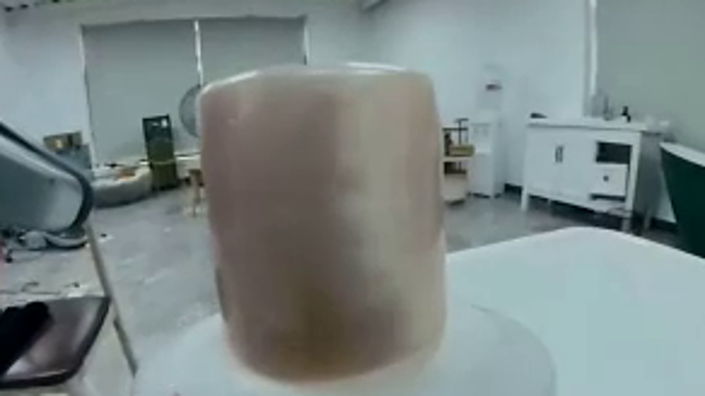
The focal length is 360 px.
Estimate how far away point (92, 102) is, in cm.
413.7
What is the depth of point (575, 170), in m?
2.477
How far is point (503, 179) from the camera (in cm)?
357.2
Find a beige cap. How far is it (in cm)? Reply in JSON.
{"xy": [317, 158], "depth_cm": 6.1}
